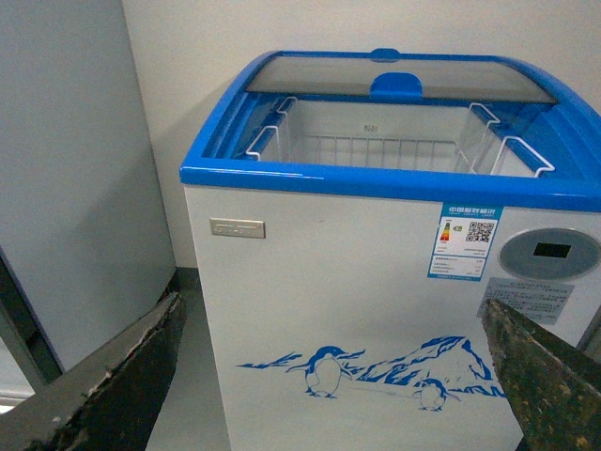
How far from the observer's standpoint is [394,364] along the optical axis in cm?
54.3

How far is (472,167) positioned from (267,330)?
51.1 cm

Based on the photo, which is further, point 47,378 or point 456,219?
point 47,378

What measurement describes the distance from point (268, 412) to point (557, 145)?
0.603m

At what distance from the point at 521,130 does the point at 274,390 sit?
1.941 feet

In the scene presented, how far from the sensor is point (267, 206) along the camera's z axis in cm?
43.9

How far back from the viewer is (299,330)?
53.3 cm

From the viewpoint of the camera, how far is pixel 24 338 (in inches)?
25.94

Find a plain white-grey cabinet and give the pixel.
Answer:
(67,179)

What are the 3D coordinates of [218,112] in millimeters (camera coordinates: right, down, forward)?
(-117, -170, 535)

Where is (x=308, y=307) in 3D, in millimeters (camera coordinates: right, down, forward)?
(11, 104, 508)

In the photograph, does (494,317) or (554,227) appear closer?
(494,317)

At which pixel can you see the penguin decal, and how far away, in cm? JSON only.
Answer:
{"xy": [324, 369], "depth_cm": 57.0}

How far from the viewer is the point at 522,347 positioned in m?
0.084

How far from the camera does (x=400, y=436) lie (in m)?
0.637

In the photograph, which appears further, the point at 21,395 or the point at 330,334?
the point at 21,395

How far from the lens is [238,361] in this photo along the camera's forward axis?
586mm

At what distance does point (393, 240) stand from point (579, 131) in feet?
0.960

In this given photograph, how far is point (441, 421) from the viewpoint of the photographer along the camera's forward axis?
1.972ft
